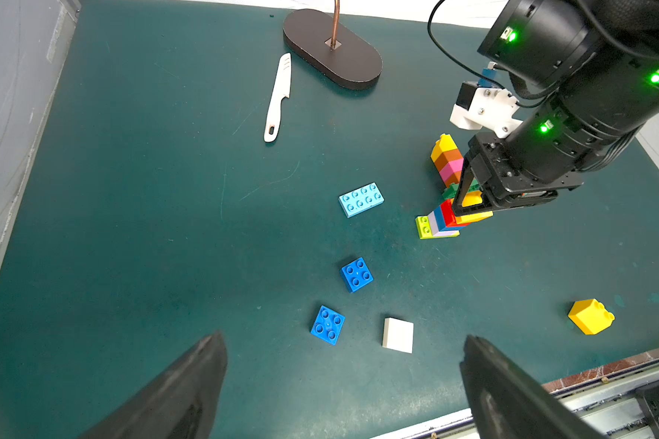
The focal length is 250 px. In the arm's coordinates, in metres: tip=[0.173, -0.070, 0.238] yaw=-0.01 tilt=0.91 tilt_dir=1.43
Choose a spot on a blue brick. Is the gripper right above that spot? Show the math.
Blue brick: at (330, 321)
Going straight down, the gripper lands at: (311, 339)
Gap right in the image ≈ 0.020 m
Gap up in the image ≈ 0.019 m
Image right, in the arm's axes = (cos(yaw), sin(yaw)) = (cos(-0.01), sin(-0.01)) = (1.000, -0.010)
Image up, in the arm's axes = (-sin(yaw), cos(yaw)) = (0.010, 1.000)
Move = gap right × image right + gap up × image up = 0.020 × (1.000, -0.010) + 0.019 × (0.010, 1.000) = (0.020, 0.019) m
Goal = tip + move = (0.173, -0.070) + (0.020, 0.019) = (0.193, -0.051) m
Length of the move = √(0.020² + 0.019²) = 0.028 m
Lined up (within 0.02 m)? 0.028 ≥ 0.02, so no
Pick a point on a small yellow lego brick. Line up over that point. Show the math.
Small yellow lego brick: at (590, 316)
Going straight down, the gripper lands at: (311, 339)
Gap right in the image ≈ 0.383 m
Gap up in the image ≈ 0.026 m
Image right, in the arm's axes = (cos(yaw), sin(yaw)) = (cos(-0.01), sin(-0.01)) = (1.000, -0.010)
Image up, in the arm's axes = (-sin(yaw), cos(yaw)) = (0.010, 1.000)
Move = gap right × image right + gap up × image up = 0.383 × (1.000, -0.010) + 0.026 × (0.010, 1.000) = (0.383, 0.022) m
Goal = tip + move = (0.173, -0.070) + (0.383, 0.022) = (0.556, -0.048) m
Length of the move = √(0.383² + 0.022²) = 0.384 m
Lined up already (within 0.02 m)? 0.384 ≥ 0.02, so no
